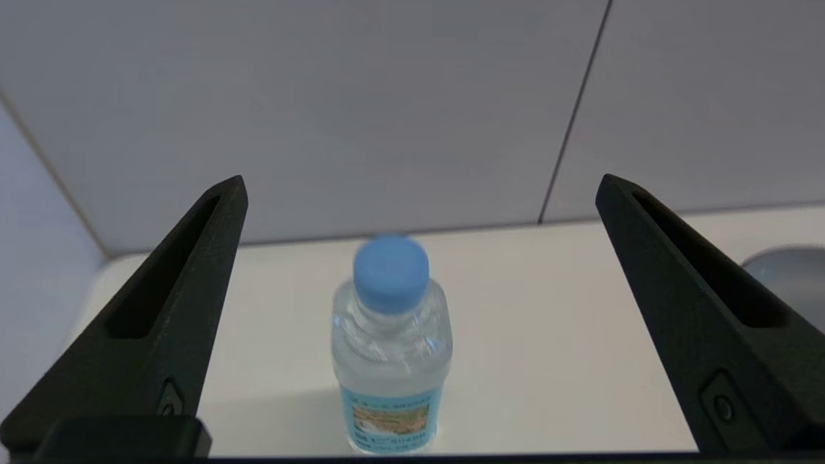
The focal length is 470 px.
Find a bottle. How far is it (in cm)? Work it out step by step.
Pixel: (390, 320)
Edges: (332, 350), (451, 339)
Span in pixels = √((451 - 332)² + (350 - 339)²) = 120 px
Physical span ≈ 5.8 cm
Depth = focal length × physical span / span in pixels = 470 × 5.8 / 120 = 22.7 cm
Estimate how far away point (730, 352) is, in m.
0.074
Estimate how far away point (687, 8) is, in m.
0.310
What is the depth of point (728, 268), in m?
0.086
